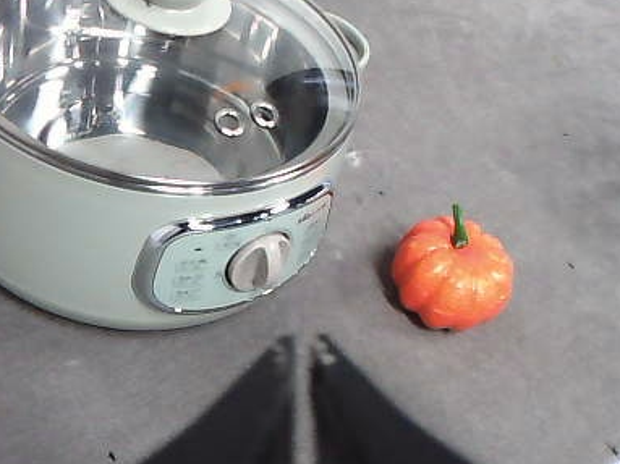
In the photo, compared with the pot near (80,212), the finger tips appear lower.
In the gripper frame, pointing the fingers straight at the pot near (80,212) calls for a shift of 107 mm to the left and 53 mm down.
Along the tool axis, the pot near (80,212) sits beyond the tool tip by 216 mm.
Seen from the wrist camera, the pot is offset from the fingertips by 107 mm to the left.
